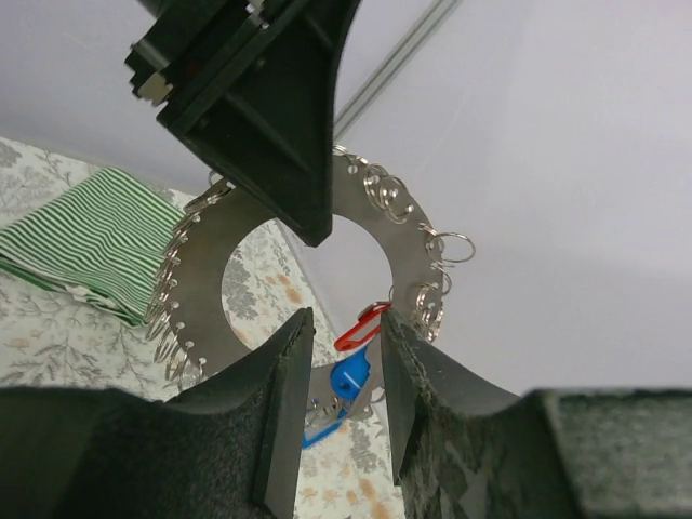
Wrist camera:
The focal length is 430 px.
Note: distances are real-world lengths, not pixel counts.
### Based on this photo, what's the distance between the spot at (580, 150) and the spot at (535, 214)?
That's roughly 11.5 cm.

### Length of the straight line joining the spot at (506, 271) and the spot at (95, 93)?
They're about 71.2 cm apart.

### Please give distance of the spot at (555, 41) from the spot at (36, 144).
84.6 cm or so.

### Determine whether the spot at (535, 214) is located at a distance greater than 100 cm from the camera. Return a boolean.
False

### How far does the camera sit from the spot at (506, 271)?
The spot at (506, 271) sits about 68.6 cm away.

### For this image, determine the depth of the spot at (95, 93).
It's roughly 65.8 cm from the lens.

### In terms of distance from the camera, by what margin does the spot at (555, 41) exceed the spot at (79, 34)?
Roughly 10.0 cm.

